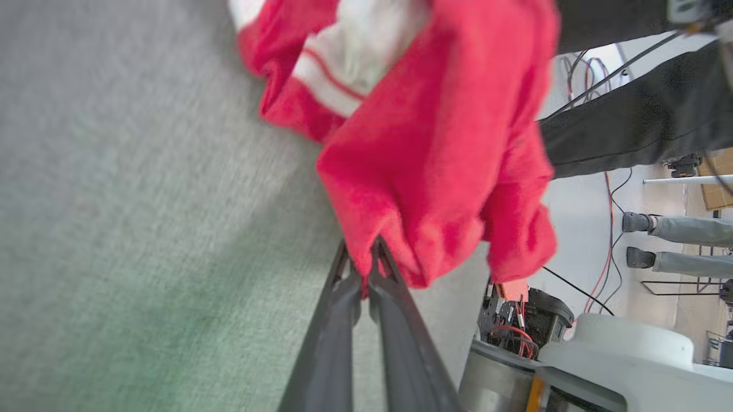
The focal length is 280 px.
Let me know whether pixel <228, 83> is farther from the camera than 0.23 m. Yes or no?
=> No.
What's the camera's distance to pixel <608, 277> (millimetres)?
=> 1668
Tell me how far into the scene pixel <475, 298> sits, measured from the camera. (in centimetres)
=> 25.3
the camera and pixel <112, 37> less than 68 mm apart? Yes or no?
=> No.
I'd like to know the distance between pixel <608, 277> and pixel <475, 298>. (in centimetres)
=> 200.5
